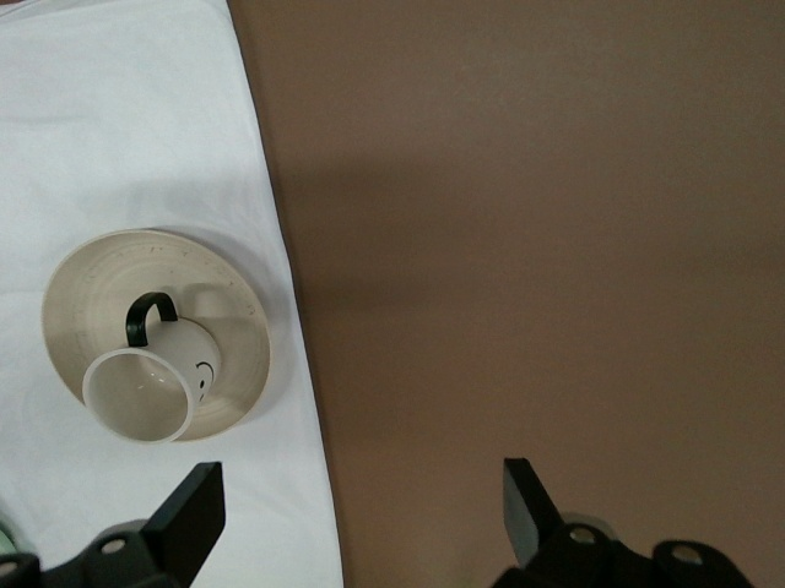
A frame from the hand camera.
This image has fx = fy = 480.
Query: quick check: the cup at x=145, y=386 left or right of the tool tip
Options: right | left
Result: left
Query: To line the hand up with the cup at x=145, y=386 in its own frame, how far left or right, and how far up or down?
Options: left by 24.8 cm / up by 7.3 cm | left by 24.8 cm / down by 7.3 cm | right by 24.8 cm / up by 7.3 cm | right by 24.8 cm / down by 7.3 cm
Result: left by 24.8 cm / down by 7.3 cm
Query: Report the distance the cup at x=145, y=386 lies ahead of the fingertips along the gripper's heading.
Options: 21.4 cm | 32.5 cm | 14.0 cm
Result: 32.5 cm
